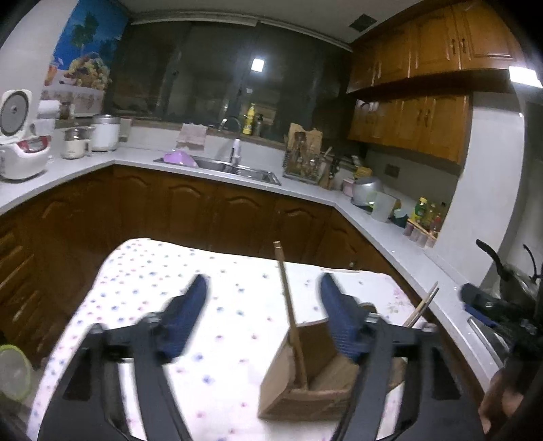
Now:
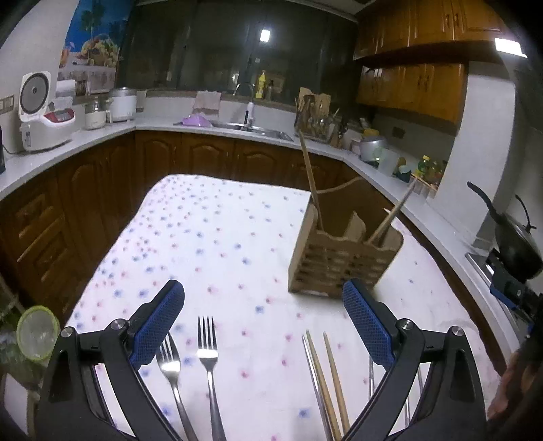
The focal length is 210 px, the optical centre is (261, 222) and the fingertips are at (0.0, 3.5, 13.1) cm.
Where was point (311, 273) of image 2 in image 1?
[284, 409]
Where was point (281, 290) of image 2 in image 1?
[249, 417]
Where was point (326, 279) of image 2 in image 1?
[303, 412]
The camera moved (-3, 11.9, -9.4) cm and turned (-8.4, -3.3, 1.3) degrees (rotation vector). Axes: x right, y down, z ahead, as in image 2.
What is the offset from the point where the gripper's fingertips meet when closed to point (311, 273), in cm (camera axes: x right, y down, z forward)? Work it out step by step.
Same point in image 1: (284, 409)
Lens distortion: too large to triangulate
Depth ≈ 29.2 cm
Right of the camera ≈ 7.2 cm
Down from the camera ≈ 7.3 cm
From the fingertips = (right, down, depth) - fingertips = (7.2, 7.3, 29.2) - (0.0, 3.5, 13.1) = (7.2, 3.8, 16.1) cm
If I closed now, would that point be between the fingertips? no
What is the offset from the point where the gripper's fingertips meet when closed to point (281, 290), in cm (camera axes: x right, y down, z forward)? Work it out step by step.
Same point in image 1: (249, 417)
Lens distortion: too large to triangulate
Depth ≈ 31.4 cm
Right of the camera ≈ 3.1 cm
Down from the camera ≈ 10.5 cm
From the fingertips = (right, down, depth) - fingertips = (3.1, 10.5, 31.4) - (0.0, 3.5, 13.1) = (3.1, 7.0, 18.3) cm
If I closed now, would that point be between the fingertips? no
